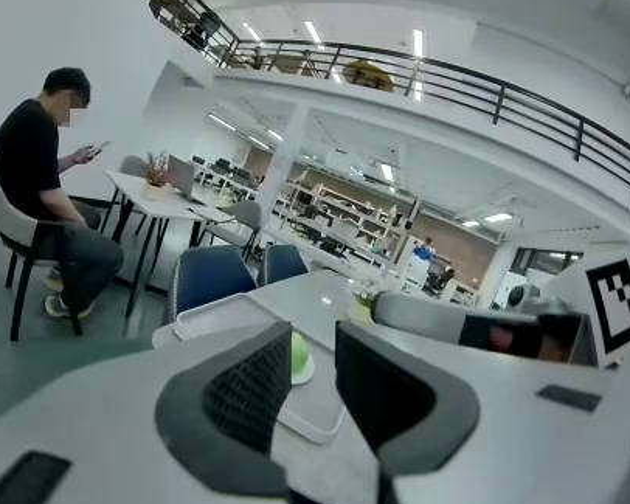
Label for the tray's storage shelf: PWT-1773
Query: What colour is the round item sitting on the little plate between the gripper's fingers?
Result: It is light green.
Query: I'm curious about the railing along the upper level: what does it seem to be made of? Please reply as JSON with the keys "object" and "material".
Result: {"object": "railing", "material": "metal"}
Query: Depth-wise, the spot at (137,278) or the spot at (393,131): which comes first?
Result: Closer: the spot at (137,278)
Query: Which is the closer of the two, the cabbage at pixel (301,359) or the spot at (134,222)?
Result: It's the cabbage at pixel (301,359).
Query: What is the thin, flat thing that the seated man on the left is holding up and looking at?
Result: It looks like a mobile phone.
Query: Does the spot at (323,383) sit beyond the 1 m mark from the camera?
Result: no
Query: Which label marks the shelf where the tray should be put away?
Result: The tray should go on the shelf labelled PWT-1773.
